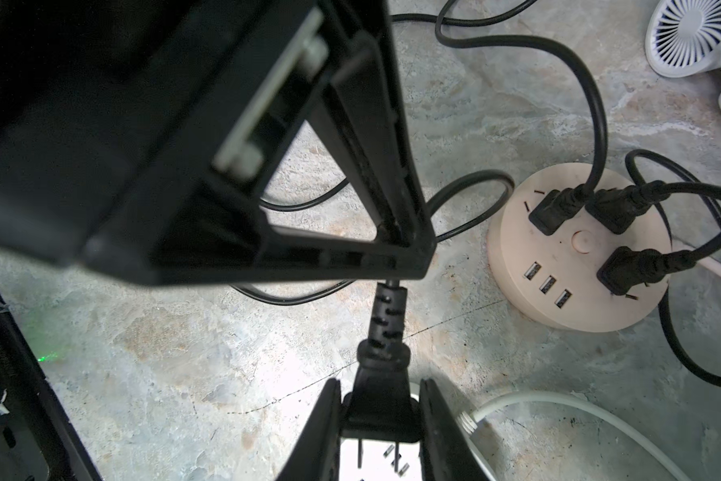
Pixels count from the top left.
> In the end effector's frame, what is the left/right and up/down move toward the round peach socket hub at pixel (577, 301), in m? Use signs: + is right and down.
(0.128, 0.024)
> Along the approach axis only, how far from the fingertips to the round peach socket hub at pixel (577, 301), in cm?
7.8
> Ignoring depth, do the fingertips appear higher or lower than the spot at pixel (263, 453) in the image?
higher
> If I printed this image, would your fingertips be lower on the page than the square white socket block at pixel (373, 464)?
no
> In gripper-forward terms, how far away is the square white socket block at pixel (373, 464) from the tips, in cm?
2.6
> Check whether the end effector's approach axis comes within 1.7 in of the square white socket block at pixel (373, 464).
no
